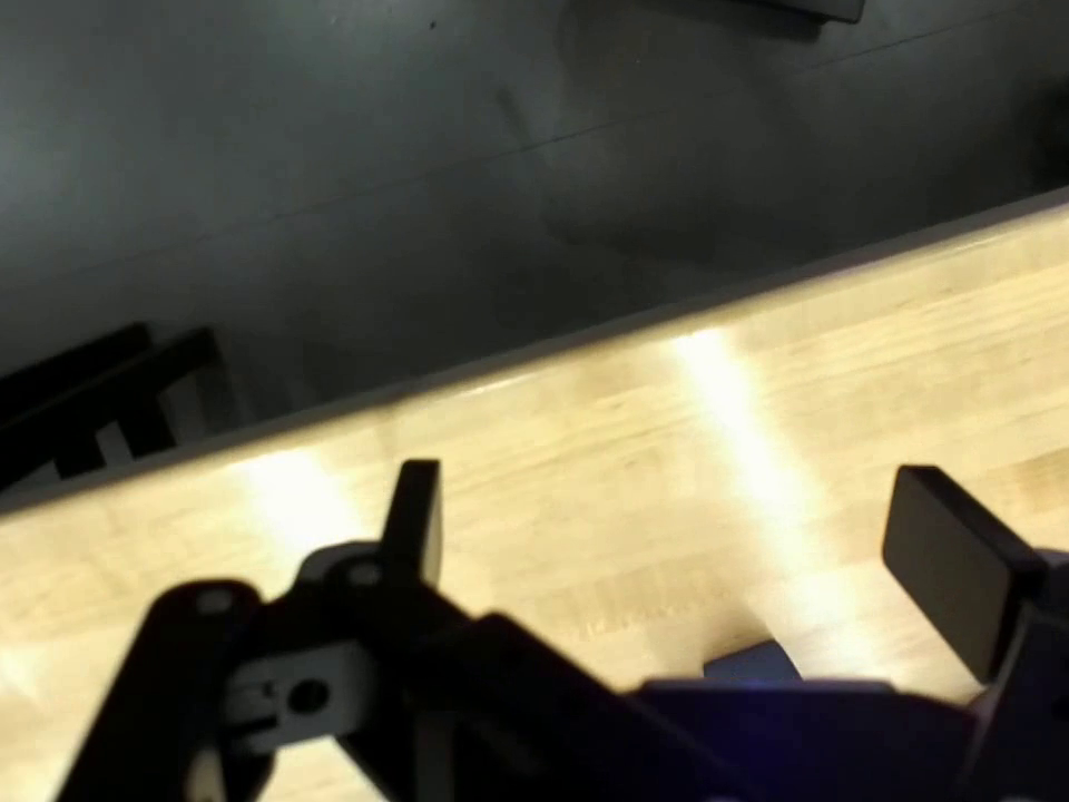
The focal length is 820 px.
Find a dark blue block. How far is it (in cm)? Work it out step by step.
Location: (753, 664)
Edges: (704, 663), (791, 659)
Size in pixels = √((791 - 704)² + (663 - 659)²) = 87 px
Real size ≈ 3.7 cm
Depth = focal length × real size / size in pixels = 820 × 3.7 / 87 = 34.9 cm
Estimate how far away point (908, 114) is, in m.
1.298
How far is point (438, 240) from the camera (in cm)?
130.7
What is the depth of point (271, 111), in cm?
124.3
